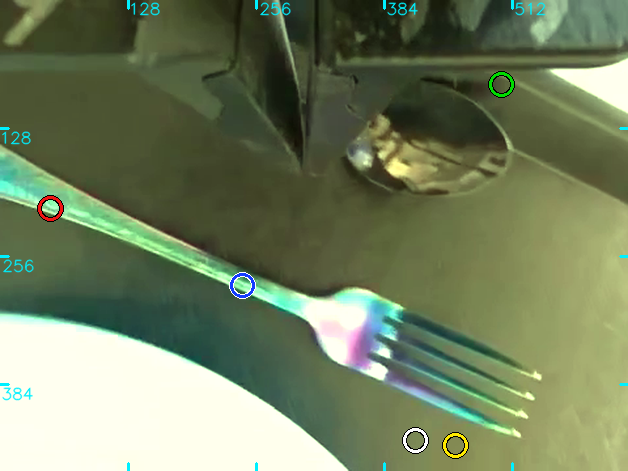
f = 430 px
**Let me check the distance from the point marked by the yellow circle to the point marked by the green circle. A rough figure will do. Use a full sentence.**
The straight-line distance between the point marked by the yellow circle and the point marked by the green circle is 0.13 m.

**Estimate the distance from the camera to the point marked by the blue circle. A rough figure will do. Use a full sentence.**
The camera sees the point marked by the blue circle at a depth of 0.14 m.

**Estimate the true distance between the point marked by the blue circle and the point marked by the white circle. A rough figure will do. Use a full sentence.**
The real-world distance between the point marked by the blue circle and the point marked by the white circle is approximately 0.08 m.

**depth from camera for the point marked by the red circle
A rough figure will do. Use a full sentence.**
The distance from the camera to the point marked by the red circle is 0.13 m.

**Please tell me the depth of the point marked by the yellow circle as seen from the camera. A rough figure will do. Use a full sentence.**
The picture puts the point marked by the yellow circle at a depth of 0.14 m.

